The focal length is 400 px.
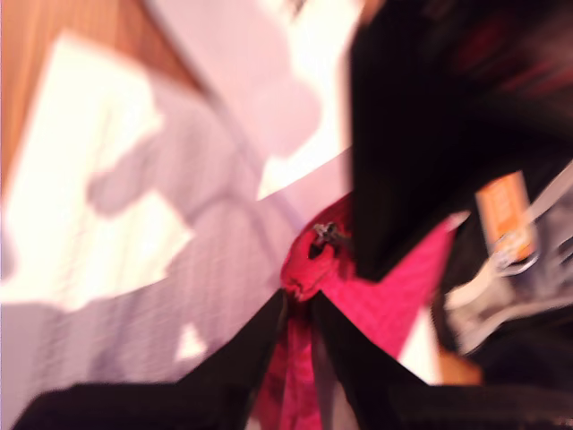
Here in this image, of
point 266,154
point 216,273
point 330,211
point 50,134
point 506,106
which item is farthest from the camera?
point 266,154

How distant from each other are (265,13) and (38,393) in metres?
0.260

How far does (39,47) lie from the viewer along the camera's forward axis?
18.5 centimetres

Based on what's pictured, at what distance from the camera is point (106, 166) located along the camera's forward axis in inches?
7.61

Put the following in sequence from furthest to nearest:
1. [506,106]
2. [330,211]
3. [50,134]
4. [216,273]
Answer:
1. [216,273]
2. [50,134]
3. [330,211]
4. [506,106]

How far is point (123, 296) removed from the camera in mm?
185

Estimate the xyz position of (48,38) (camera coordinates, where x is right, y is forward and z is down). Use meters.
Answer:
(-0.113, 0.189, -0.083)

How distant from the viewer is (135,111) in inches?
8.21

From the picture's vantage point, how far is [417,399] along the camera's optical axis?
55 mm

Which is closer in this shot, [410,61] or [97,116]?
[410,61]

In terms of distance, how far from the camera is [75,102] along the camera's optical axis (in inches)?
7.50

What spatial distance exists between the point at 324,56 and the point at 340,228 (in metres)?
0.215

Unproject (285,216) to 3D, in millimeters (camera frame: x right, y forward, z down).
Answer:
(-5, 258, -1)

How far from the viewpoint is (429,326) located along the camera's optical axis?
0.329m

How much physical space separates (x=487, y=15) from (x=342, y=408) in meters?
0.081

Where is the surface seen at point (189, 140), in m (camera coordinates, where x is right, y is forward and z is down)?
(-0.057, 0.225, -0.043)

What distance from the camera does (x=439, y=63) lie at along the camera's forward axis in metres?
0.083

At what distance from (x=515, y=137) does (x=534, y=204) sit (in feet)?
1.181

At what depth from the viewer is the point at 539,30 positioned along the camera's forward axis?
0.236 ft

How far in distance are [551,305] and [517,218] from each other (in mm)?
87

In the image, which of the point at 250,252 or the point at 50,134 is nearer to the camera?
the point at 50,134

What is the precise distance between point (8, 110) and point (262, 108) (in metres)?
0.140

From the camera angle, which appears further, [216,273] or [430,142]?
[216,273]
